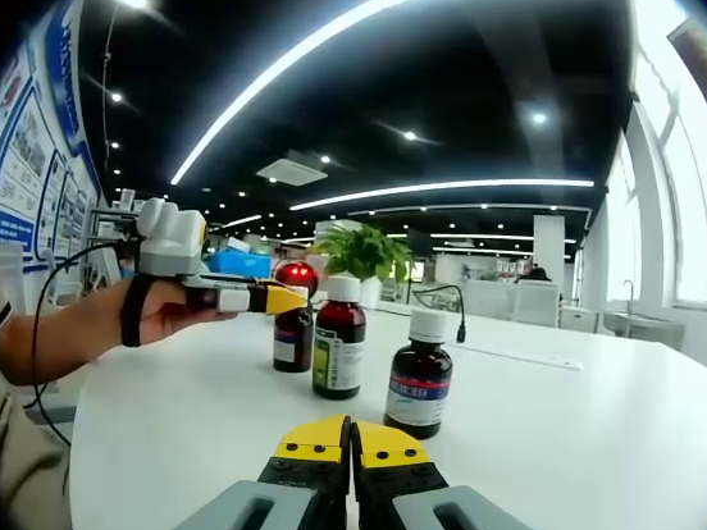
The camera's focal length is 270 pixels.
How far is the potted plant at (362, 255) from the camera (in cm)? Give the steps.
Physical span ≈ 27.2 cm
Endpoints: (333, 228), (386, 277)
Span in the image = √((386 - 333)² + (277 - 228)²) = 72 px
Distance = focal length · physical span / span in the image = 270 · 27.2 / 72 = 102.0 cm
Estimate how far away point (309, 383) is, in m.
0.280
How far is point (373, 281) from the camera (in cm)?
101.7
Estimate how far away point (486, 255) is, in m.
4.808
